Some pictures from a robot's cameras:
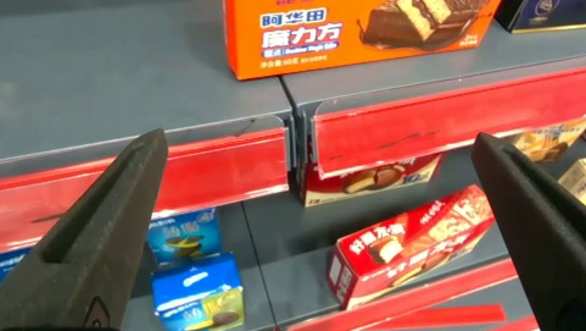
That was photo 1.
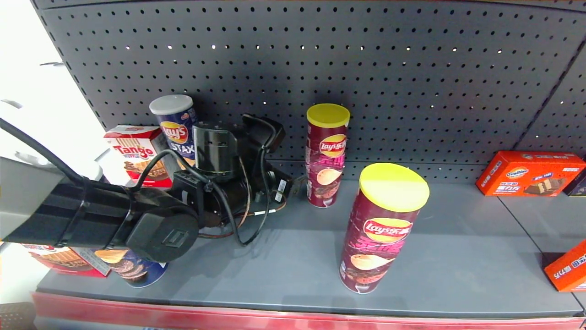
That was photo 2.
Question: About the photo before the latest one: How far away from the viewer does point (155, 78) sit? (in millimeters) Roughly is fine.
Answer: 244 mm, roughly.

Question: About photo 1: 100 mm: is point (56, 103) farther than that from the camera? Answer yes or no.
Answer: yes

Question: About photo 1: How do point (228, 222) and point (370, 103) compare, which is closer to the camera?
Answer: point (370, 103)

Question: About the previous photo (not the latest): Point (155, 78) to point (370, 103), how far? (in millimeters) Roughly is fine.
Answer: Just about 134 mm.

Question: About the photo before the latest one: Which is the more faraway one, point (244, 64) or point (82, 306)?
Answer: Point (244, 64) is further away.

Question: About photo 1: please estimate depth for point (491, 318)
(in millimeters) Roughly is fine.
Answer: It's about 733 mm away.

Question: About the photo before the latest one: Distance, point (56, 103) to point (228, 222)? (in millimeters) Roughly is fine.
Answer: Roughly 425 mm in a straight line.

